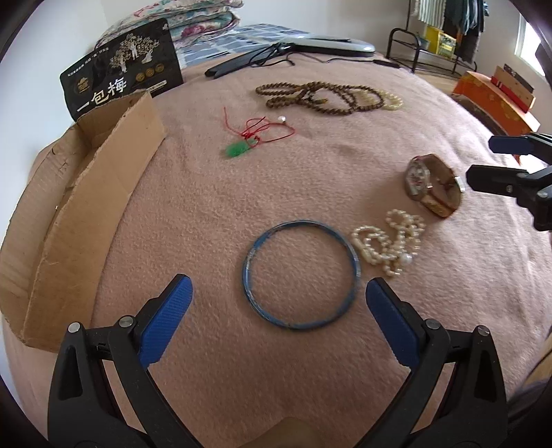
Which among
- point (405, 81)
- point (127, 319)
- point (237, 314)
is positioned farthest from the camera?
point (405, 81)

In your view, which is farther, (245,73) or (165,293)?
(245,73)

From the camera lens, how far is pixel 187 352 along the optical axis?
0.098 metres

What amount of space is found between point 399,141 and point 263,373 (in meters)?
0.232

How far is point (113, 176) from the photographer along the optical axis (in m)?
0.132

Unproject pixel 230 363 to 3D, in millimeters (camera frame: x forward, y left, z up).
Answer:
(95, 26, -80)

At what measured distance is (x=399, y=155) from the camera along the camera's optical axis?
173 mm

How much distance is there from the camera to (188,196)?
0.158m

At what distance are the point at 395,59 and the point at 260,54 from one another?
5.776 feet

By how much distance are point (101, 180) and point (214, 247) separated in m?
0.104

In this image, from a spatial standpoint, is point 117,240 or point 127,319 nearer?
point 127,319

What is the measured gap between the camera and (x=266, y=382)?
0.292 ft

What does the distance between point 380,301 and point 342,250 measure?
4.5cm

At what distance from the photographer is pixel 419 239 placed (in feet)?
0.418

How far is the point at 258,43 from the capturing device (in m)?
0.531

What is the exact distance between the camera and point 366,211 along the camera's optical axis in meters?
0.142

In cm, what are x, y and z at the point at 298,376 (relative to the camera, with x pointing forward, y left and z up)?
(9.0, -1.2, -8.5)

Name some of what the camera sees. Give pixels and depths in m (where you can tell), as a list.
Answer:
- orange box (493,100)
- open cardboard box (79,203)
- red-strap watch (432,190)
- black printed pouch (122,80): 0.244 m
- blue bangle (301,273)
- red-cord green pendant (252,141)
